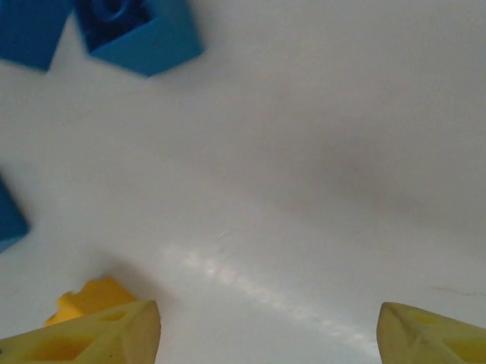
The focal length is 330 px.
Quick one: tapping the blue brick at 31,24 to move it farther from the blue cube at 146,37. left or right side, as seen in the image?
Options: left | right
right
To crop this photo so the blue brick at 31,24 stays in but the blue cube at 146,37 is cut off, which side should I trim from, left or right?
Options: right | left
right
